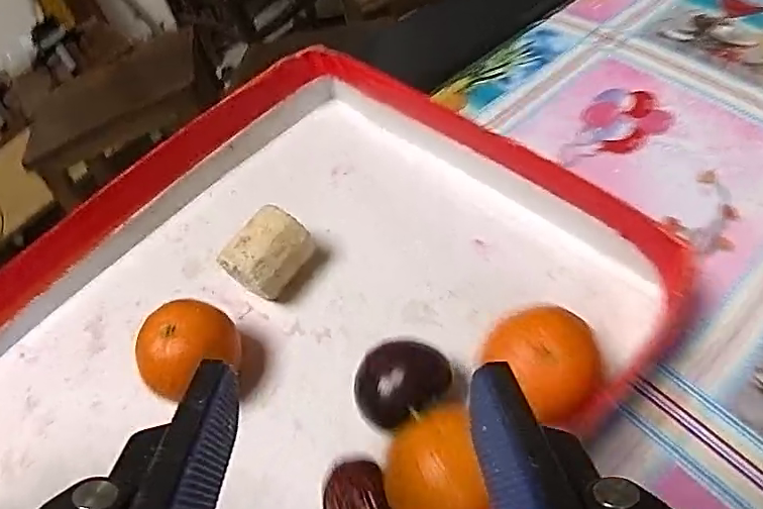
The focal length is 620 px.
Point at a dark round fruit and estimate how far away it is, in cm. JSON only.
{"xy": [403, 376], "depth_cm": 17.5}
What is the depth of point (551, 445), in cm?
9.0
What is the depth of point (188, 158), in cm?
27.9
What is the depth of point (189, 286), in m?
0.249
